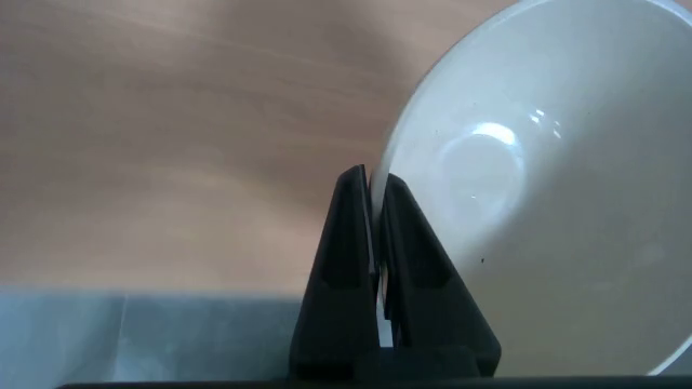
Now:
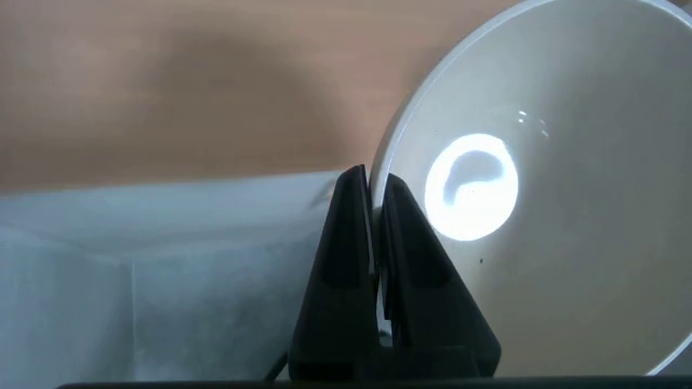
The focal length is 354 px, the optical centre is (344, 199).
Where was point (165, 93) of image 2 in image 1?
[207, 173]
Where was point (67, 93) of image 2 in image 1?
[76, 157]
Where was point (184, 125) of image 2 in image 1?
[223, 222]
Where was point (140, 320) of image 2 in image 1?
[131, 307]
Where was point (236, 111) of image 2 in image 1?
[295, 211]
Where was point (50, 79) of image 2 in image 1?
[56, 134]
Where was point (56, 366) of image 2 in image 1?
[30, 367]
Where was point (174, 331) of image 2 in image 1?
[164, 325]
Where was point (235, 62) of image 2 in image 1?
[306, 141]
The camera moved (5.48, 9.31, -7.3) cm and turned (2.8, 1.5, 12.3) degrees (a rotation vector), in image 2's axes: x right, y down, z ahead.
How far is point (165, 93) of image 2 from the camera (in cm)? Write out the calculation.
In image 1: (207, 173)
Lens distortion: small
With the camera's turn undone = (207, 173) rotated by (-2.8, -1.5, -12.3) degrees = (196, 221)
Shift in y = 221 - 93 = 128 px
Pixels from centre = 221 - 199 = 22 px
Depth = (focal length * move down - pixels from centre * move ahead) / shift = (354 * 9.31 - 22 * (-7.3)) / 128 = (3295.74 - (-160.6)) / 128 = 3456.34 / 128 = 27.0 cm
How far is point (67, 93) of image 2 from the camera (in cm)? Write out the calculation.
In image 1: (76, 157)
Lens distortion: small
With the camera's turn undone = (76, 157) rotated by (-2.8, -1.5, -12.3) degrees = (60, 234)
Shift in y = 234 - 93 = 141 px
Pixels from centre = 234 - 199 = 35 px
Depth = (focal length * move down - pixels from centre * move ahead) / shift = (354 * 9.31 - 35 * (-7.3)) / 141 = (3295.74 - (-255.5)) / 141 = 3551.24 / 141 = 25.2 cm
